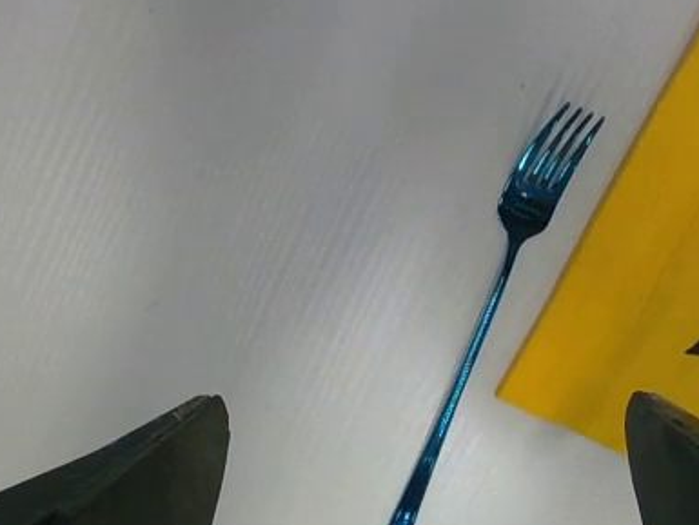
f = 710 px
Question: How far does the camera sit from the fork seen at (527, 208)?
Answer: 287 mm.

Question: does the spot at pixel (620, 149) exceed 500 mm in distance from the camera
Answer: No.

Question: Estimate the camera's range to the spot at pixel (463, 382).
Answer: 305 mm.

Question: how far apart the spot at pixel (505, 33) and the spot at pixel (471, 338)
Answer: 123 mm.

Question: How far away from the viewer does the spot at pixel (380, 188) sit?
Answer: 282 mm.

